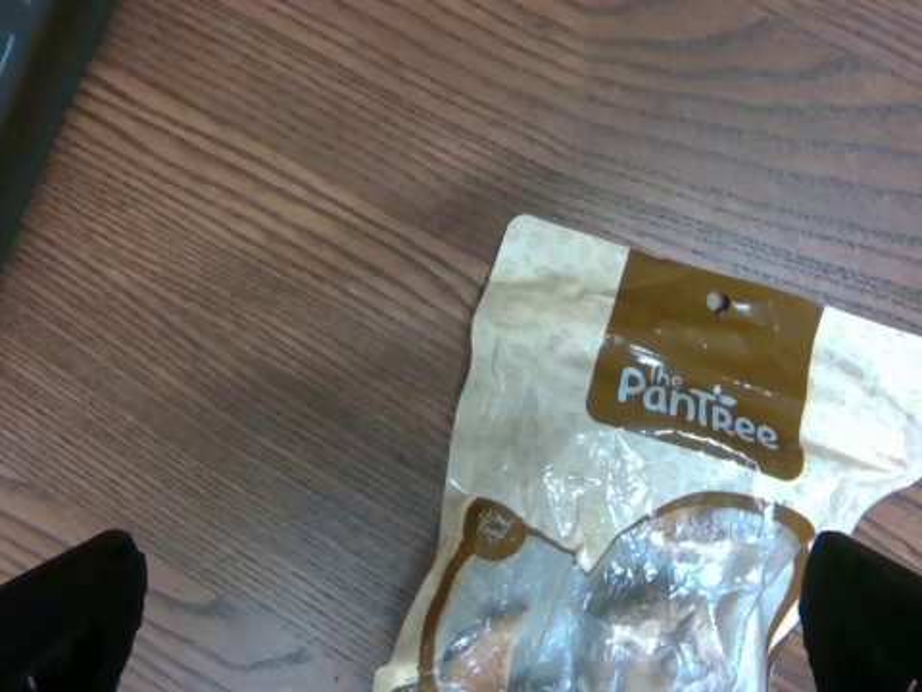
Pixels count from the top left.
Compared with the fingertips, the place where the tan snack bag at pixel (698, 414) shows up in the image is higher.
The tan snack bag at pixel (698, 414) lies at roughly 19.8 centimetres from the camera.
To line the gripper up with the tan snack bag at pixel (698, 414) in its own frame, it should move 7.5 centimetres right and 3.4 centimetres down.
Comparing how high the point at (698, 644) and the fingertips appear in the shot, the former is lower.
